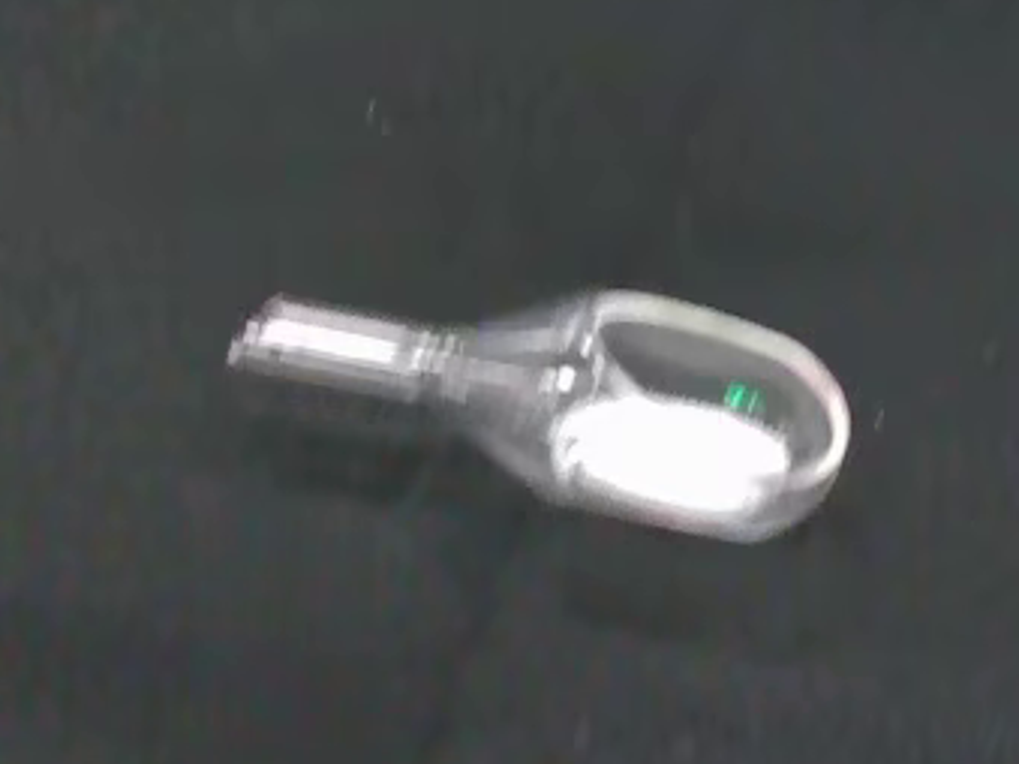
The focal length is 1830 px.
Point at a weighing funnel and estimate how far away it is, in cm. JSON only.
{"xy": [560, 416], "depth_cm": 31.8}
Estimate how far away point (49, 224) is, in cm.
36.3
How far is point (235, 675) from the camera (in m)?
0.284
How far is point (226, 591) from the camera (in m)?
0.296
